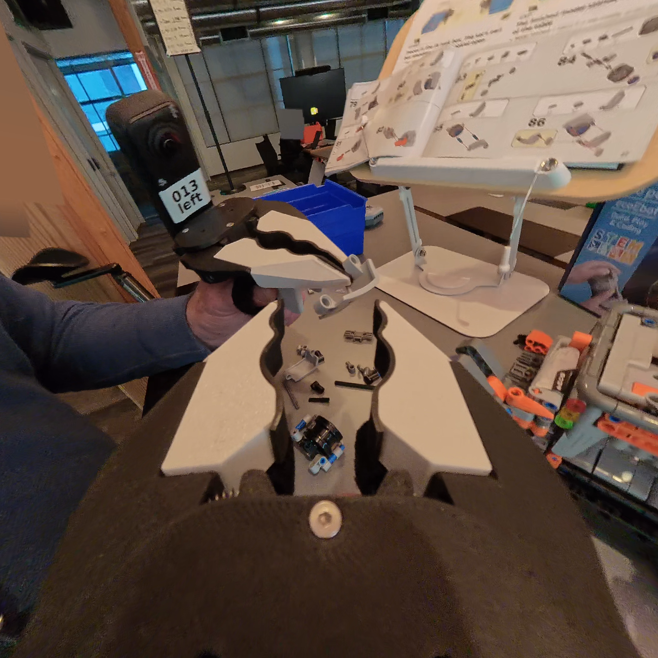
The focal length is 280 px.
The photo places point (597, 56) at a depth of 9.3 inches.
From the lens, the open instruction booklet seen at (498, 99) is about 10.9 inches away.
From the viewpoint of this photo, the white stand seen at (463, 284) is 16.0 inches away.
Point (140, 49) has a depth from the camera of 136.2 inches.
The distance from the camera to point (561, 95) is 9.7 inches.
